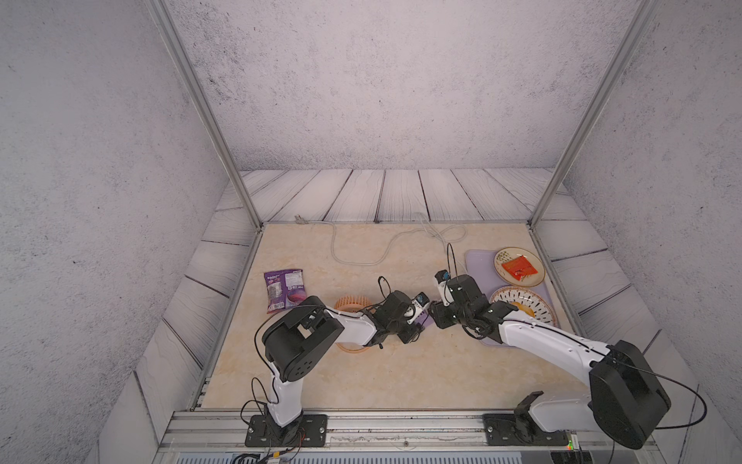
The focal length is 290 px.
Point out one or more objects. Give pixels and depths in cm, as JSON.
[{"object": "beige plate with red packet", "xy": [518, 265], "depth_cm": 106.4}, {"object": "red snack packet", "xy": [519, 267], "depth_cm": 105.2}]
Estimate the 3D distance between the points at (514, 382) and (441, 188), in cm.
69.7
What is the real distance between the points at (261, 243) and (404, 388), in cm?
77.2
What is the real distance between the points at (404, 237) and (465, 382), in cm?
57.0
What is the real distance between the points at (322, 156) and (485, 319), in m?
0.76
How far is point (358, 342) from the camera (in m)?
0.66
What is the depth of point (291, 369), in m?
0.48
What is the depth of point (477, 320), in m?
0.64
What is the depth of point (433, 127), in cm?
95.8
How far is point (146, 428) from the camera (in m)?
0.70
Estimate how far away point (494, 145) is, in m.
1.01
